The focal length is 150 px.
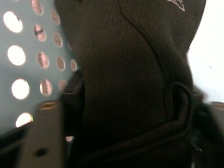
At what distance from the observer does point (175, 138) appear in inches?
2.66

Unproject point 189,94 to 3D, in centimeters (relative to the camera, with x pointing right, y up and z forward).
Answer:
(3.8, -0.5, 7.3)

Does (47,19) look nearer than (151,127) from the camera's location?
No

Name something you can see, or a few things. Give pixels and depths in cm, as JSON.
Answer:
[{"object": "black glove", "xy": [132, 70], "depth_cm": 7.2}]

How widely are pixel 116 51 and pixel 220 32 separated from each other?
3.46 inches

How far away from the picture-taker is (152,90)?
0.238 feet

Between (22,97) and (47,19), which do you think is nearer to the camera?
(22,97)

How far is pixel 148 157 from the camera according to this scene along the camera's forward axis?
0.067 m

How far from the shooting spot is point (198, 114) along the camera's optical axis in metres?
0.073

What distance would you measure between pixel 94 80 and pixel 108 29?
26 millimetres

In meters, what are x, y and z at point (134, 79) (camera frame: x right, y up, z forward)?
(0.011, 0.002, 0.072)

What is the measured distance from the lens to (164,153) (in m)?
0.068

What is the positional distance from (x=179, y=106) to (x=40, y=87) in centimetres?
7.0

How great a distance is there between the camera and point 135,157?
67 millimetres

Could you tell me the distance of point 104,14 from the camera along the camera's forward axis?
76 millimetres

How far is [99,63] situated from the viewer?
74 millimetres

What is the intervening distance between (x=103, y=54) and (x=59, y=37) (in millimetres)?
37
